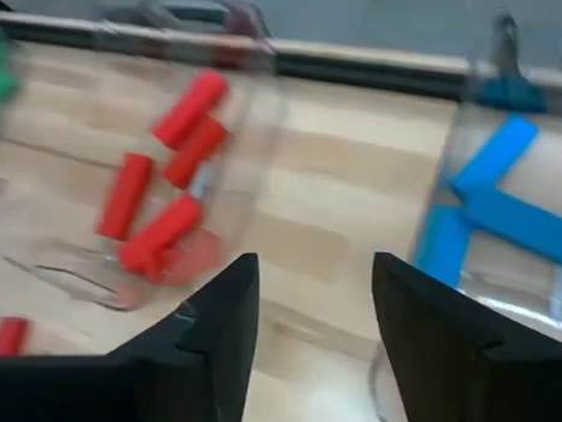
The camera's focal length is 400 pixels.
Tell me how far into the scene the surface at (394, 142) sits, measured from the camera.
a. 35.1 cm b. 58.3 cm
a. 35.1 cm
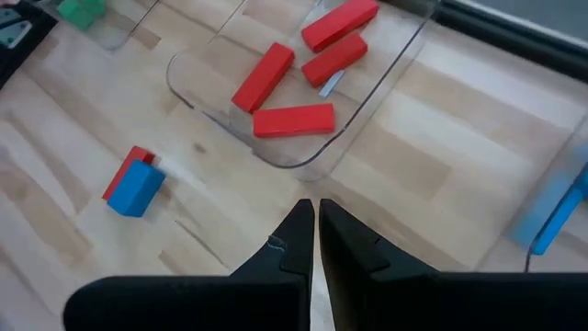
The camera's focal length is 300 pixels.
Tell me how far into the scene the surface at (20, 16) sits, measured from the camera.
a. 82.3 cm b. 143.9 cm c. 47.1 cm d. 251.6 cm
c. 47.1 cm
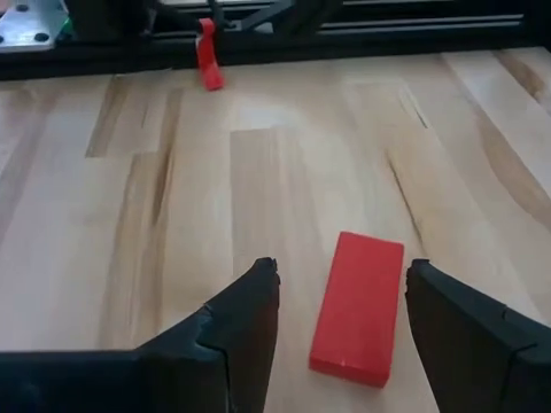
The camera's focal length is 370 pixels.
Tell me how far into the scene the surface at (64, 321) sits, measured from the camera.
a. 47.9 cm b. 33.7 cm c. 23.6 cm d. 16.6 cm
d. 16.6 cm
